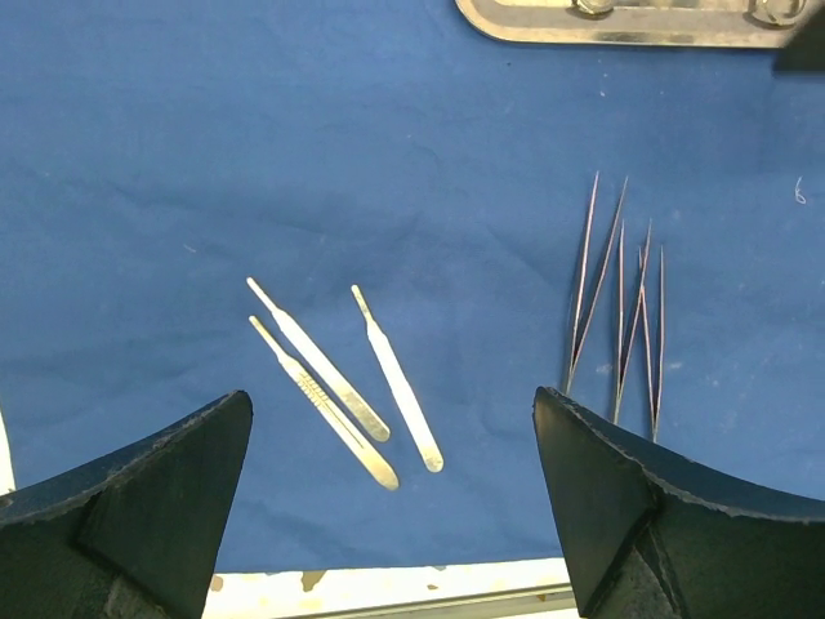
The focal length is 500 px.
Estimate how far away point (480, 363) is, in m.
0.302
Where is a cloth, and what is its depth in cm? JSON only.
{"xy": [311, 147], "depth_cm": 27.2}
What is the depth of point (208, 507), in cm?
11.4
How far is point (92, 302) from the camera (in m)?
0.279
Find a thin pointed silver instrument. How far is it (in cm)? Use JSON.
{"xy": [400, 386], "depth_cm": 30.1}
